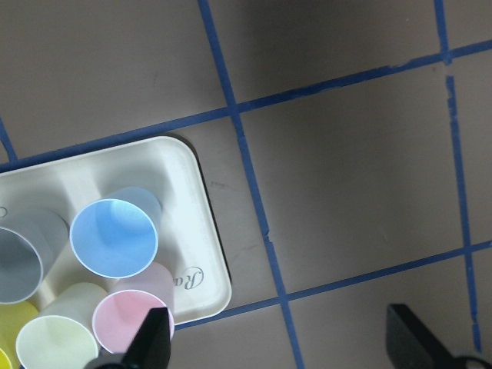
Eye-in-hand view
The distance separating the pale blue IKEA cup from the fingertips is 27.5 centimeters.
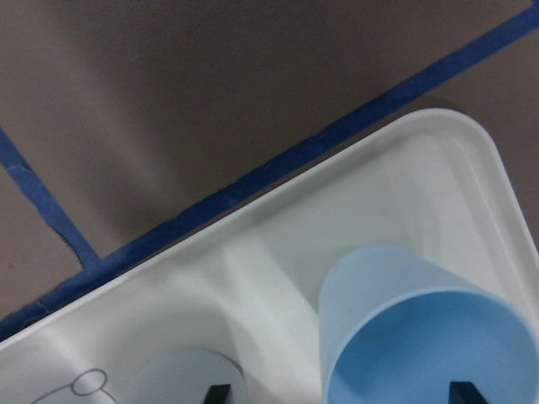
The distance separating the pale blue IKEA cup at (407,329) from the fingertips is 8.0 centimeters.
